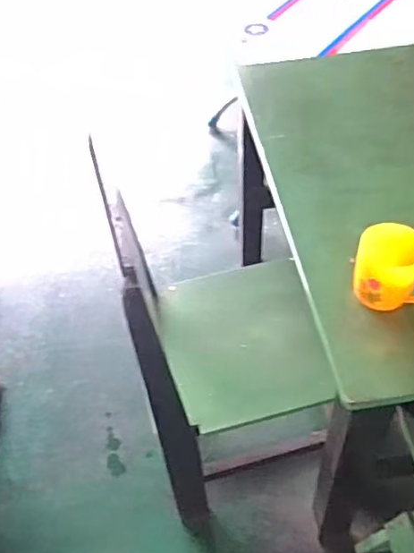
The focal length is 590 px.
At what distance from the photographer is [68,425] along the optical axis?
1.376m

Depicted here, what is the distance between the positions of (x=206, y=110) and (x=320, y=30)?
741 millimetres

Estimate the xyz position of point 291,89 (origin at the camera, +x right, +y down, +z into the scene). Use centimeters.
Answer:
(15.9, -35.2, 110.9)

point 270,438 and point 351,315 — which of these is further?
point 270,438

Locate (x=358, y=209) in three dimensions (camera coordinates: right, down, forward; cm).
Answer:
(24.6, -10.8, 95.4)

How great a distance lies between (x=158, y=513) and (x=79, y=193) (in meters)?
1.182

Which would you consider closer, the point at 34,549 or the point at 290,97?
the point at 290,97

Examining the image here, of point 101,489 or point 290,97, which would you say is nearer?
point 290,97

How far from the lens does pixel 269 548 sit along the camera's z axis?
1192 mm

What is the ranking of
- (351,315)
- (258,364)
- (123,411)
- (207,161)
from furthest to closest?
(207,161) → (123,411) → (258,364) → (351,315)

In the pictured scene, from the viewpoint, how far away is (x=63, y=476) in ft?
4.342

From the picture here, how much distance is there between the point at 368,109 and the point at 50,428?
0.983 metres

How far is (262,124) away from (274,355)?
0.424 m

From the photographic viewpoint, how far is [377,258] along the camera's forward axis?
773 millimetres

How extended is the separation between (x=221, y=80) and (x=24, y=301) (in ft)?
3.340

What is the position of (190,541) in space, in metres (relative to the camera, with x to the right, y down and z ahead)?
(-0.034, 0.537, 1.197)

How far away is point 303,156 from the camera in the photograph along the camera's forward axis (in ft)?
3.374

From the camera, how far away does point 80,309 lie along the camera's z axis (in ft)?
5.160

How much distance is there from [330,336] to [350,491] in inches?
20.53

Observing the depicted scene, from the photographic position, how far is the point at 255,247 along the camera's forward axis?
60.83 inches

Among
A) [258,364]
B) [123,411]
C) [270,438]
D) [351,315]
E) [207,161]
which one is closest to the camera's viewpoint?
[351,315]

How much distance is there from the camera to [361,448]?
3.811 ft

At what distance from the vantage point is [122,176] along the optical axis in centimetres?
209.4
